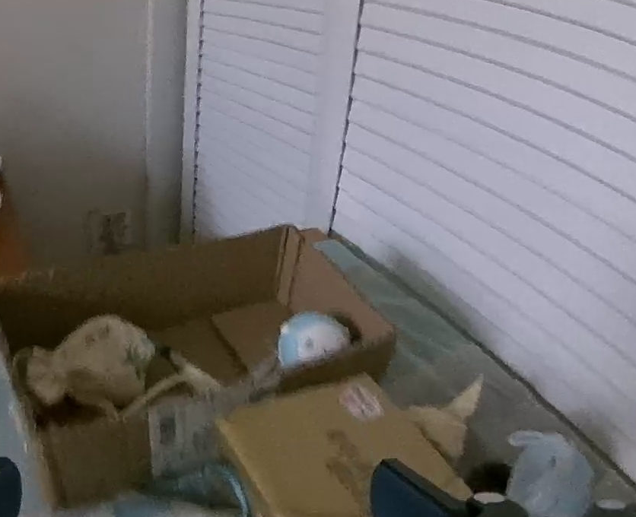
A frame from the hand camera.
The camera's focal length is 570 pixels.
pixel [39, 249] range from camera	37.1 inches.
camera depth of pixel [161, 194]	40.6 inches.
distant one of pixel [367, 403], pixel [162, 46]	Pixel [162, 46].
